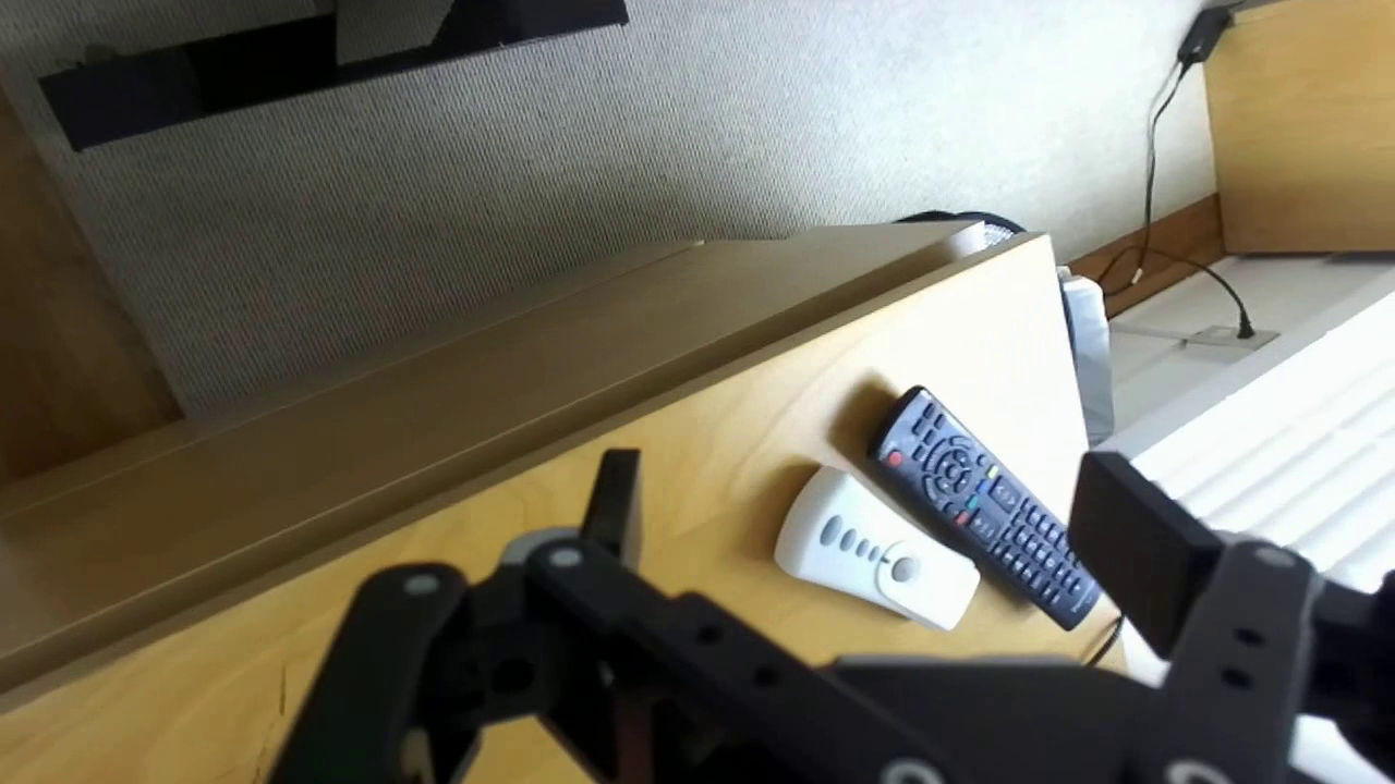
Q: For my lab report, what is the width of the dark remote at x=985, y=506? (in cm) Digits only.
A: 5.5
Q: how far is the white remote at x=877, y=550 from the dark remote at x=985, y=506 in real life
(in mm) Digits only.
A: 79
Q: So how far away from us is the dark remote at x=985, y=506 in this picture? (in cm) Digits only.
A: 45.2
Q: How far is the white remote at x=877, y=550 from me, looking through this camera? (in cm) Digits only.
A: 41.7
